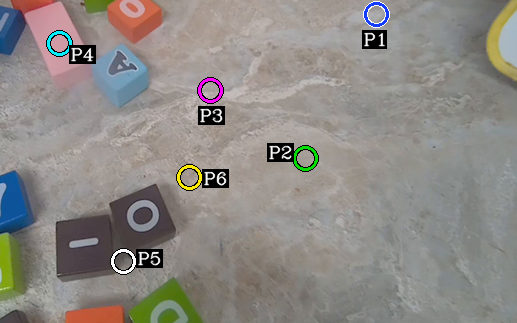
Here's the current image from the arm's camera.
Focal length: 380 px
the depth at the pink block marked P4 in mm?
244
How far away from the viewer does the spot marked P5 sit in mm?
208
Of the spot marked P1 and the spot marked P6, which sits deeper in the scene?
spot marked P1
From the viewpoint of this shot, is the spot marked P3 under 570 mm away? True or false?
true
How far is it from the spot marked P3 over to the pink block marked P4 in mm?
114
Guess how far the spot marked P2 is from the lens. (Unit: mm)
269
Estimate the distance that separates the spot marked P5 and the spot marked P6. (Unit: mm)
65
